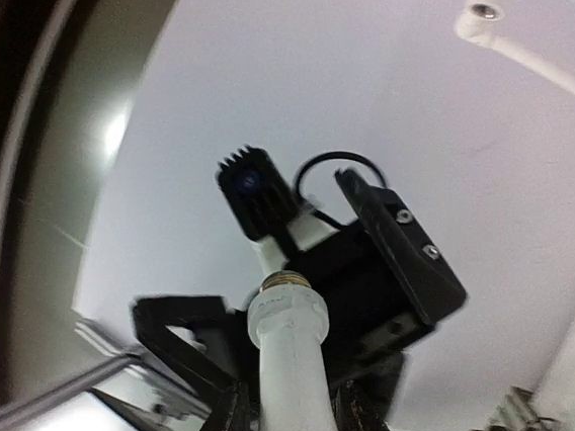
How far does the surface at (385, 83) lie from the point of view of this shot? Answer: 0.58 m
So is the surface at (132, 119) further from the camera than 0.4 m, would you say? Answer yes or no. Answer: Yes
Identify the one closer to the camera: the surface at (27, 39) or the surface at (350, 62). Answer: The surface at (350, 62)
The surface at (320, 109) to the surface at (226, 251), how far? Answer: 0.30 m
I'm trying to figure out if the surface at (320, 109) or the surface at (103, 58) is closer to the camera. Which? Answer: The surface at (320, 109)
